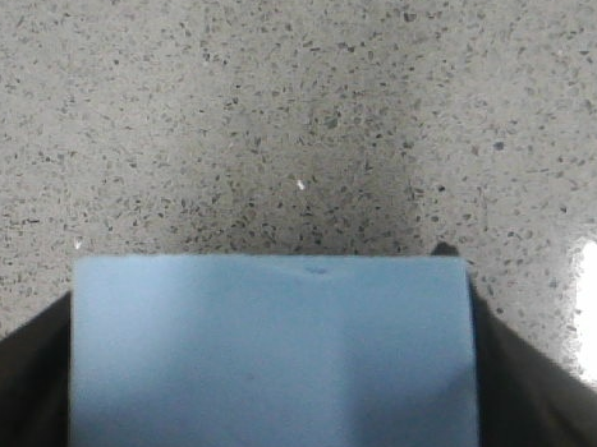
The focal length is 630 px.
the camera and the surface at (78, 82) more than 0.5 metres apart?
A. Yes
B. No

B.

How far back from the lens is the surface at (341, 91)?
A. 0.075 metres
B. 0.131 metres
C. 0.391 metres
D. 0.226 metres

D.

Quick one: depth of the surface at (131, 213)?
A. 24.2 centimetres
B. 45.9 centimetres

A.

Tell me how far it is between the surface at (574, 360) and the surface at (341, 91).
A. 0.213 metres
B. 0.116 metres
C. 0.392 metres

B.

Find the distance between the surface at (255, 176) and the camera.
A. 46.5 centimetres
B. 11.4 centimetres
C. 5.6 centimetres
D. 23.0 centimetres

D.

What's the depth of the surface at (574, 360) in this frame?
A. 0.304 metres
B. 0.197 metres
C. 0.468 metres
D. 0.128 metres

B.

